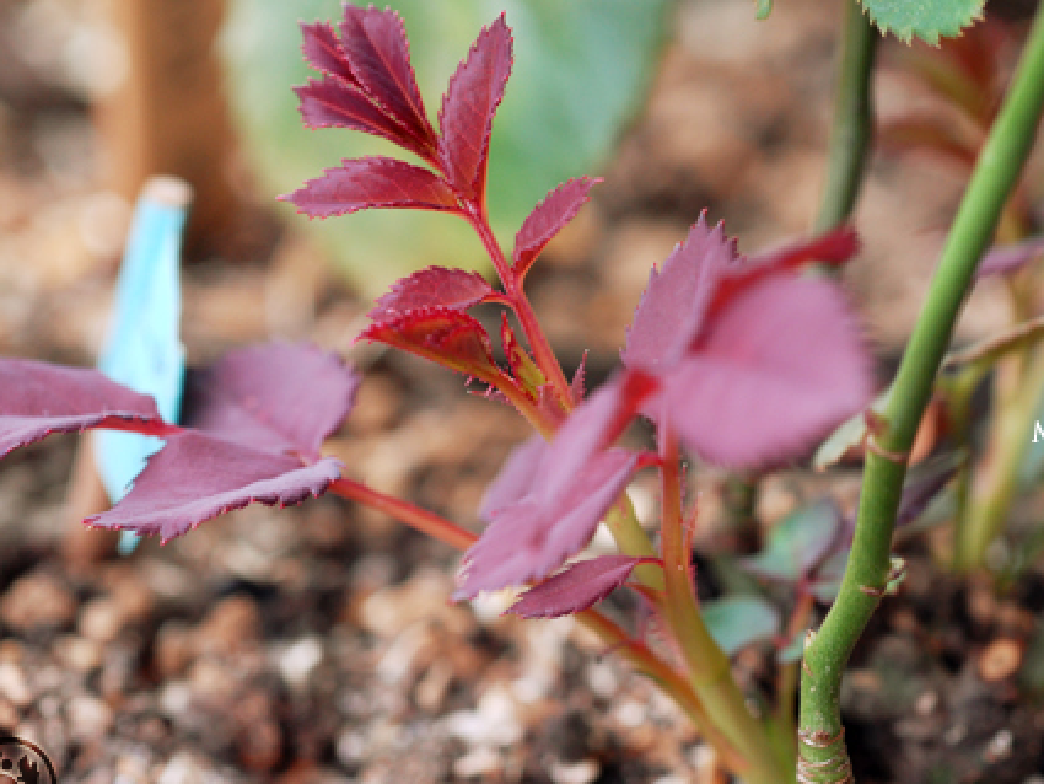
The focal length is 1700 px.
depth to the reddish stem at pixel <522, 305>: 0.22 meters
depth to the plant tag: 0.27 meters
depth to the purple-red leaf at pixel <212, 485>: 0.23 meters
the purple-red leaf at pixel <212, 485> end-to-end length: 0.03 meters
